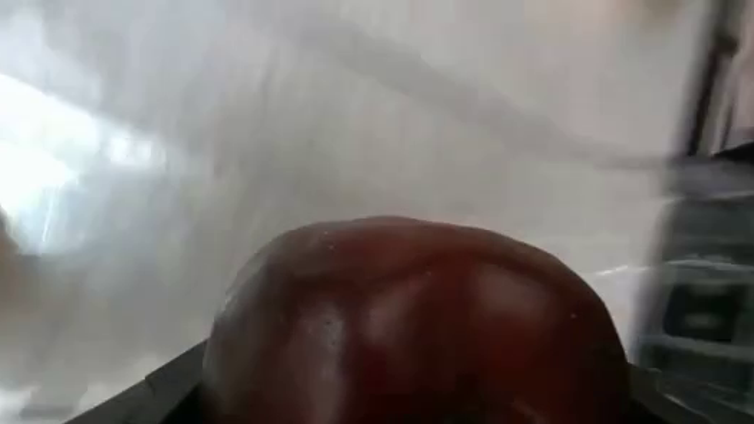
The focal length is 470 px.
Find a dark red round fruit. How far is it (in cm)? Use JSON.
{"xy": [412, 360], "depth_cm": 6.1}
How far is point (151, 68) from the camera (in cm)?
14.1
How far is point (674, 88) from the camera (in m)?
0.241
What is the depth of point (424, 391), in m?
0.061
